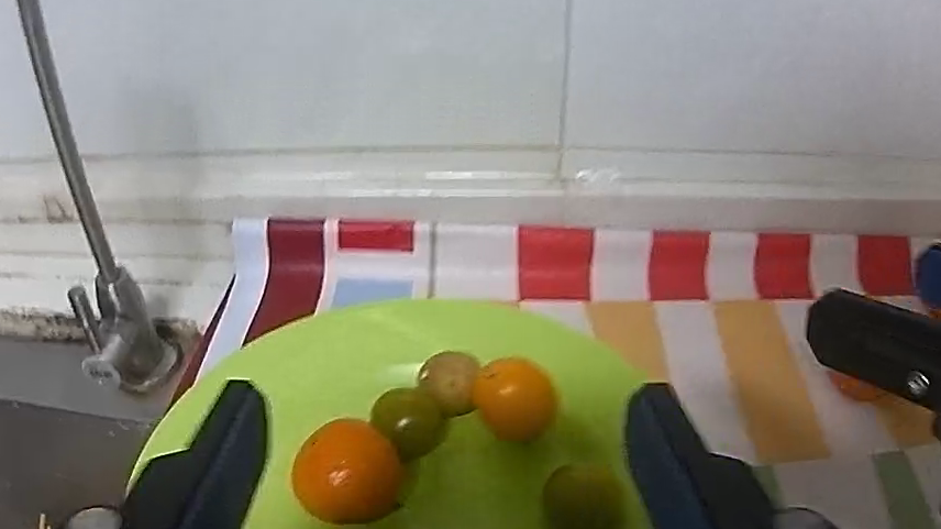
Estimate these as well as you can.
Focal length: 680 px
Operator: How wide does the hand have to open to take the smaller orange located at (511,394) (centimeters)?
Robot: 3.0
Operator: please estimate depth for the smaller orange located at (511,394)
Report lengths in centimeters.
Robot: 25.3
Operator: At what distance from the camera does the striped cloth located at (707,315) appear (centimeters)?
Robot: 33.2
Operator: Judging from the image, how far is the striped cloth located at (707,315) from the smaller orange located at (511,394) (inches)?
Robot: 5.4
